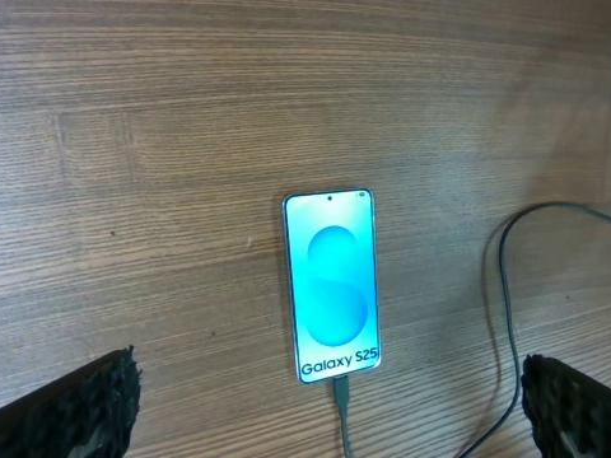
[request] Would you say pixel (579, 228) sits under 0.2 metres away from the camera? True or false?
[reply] false
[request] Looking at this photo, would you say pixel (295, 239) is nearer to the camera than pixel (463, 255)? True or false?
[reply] true
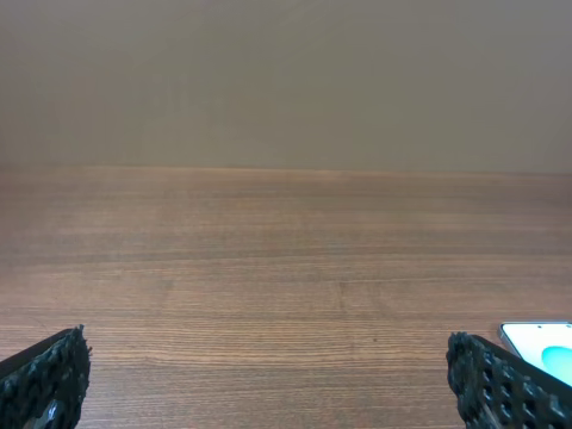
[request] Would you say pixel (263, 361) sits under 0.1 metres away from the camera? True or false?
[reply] false
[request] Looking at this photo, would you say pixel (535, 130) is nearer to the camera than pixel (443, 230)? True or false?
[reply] false
